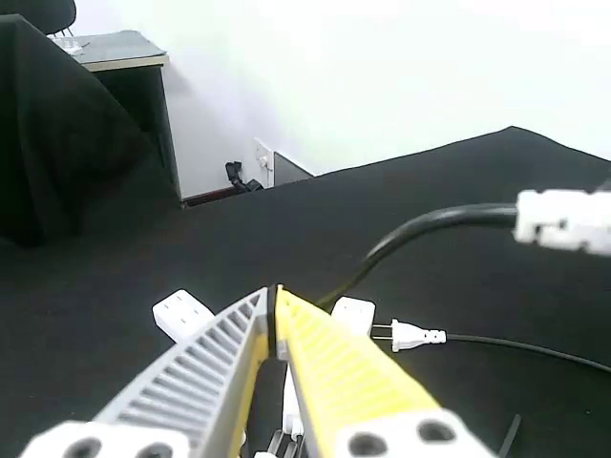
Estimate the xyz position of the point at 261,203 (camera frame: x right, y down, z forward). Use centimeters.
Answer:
(-4.3, -2.5, 53.8)

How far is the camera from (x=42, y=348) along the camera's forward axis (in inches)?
13.17

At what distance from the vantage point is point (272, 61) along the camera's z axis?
4.248ft

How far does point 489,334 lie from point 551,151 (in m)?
0.459

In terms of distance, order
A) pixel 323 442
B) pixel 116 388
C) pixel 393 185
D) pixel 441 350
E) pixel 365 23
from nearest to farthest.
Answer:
pixel 323 442 < pixel 116 388 < pixel 441 350 < pixel 393 185 < pixel 365 23

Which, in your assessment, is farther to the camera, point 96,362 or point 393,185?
point 393,185

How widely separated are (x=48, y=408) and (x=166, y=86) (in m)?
1.398

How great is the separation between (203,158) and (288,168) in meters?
0.457

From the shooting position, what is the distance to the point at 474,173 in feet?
2.012

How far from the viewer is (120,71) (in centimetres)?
135.3

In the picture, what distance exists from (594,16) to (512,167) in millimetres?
229

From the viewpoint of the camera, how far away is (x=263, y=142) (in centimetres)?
150.5

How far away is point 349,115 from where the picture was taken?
1.073m

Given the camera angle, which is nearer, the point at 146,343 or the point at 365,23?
the point at 146,343

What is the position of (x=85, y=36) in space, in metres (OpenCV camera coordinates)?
(-0.660, -0.589, 1.370)

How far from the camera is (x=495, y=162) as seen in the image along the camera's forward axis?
25.35 inches

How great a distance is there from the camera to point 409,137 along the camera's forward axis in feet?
3.058

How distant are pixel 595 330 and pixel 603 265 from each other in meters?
0.109

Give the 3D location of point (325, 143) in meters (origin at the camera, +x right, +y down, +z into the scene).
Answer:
(0.082, -0.222, 1.197)

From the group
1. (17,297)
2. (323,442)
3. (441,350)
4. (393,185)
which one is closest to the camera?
(323,442)

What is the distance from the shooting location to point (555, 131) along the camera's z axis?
2.242 feet

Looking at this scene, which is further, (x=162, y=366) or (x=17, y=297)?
(x=17, y=297)

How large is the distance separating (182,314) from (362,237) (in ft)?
0.706
